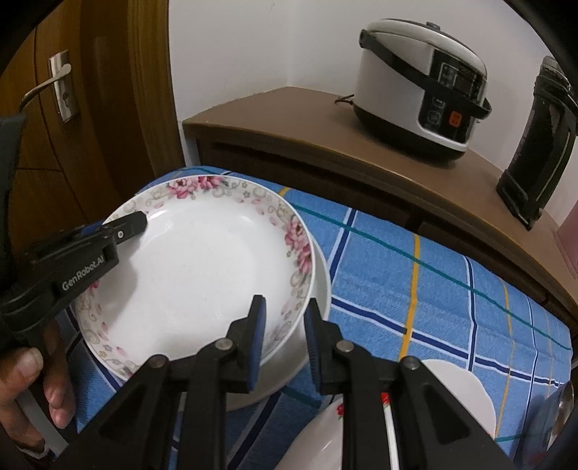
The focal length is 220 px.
Between the point at (247, 89) and the point at (315, 309), the one that comes first in depth is the point at (315, 309).
The camera is separated from the point at (458, 258) by 199 millimeters.
Of the point at (399, 279) and the point at (305, 157), the one in front from the camera's view is the point at (399, 279).
Looking through the camera, the point at (401, 92) is about 196 millimeters away.
The camera sees the point at (162, 211) at a depth of 181 millimeters.
The distance separating the point at (162, 211) and the point at (315, 309) is roughly 160 millimeters.
